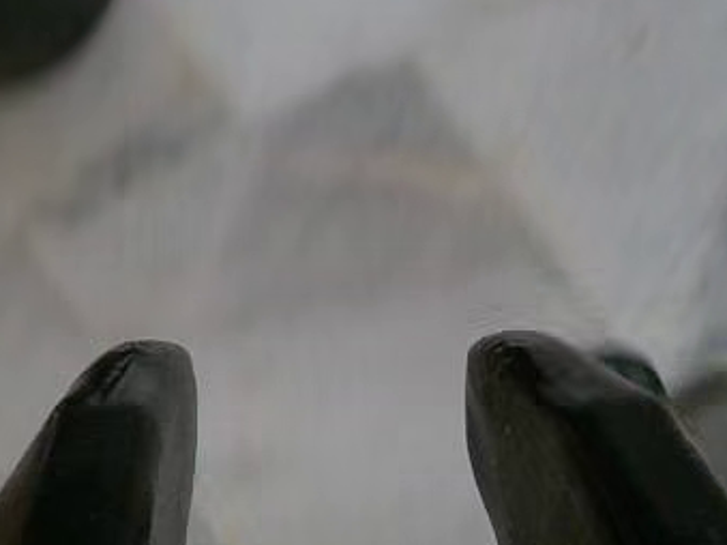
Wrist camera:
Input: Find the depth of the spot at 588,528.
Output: 2.7 inches
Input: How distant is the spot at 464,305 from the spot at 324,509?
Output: 7.4 inches
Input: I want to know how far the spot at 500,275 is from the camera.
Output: 25.1 inches
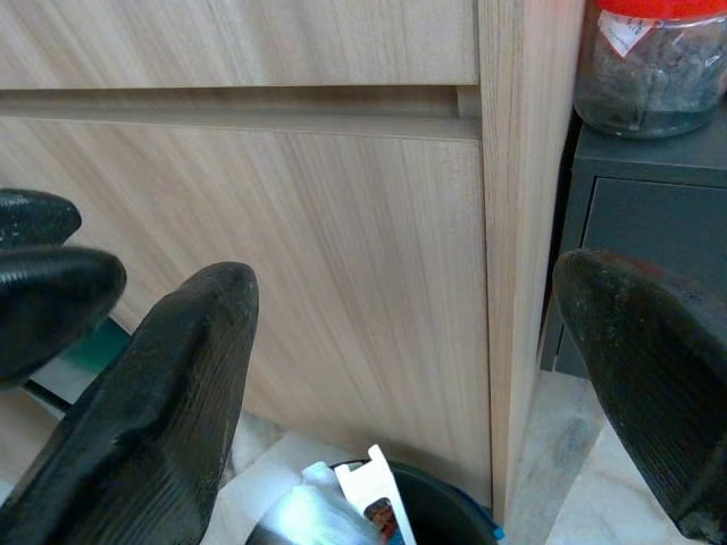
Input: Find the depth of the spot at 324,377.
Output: 21.3 inches
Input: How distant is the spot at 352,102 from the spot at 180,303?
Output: 7.0 inches
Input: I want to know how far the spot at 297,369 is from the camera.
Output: 22.0 inches
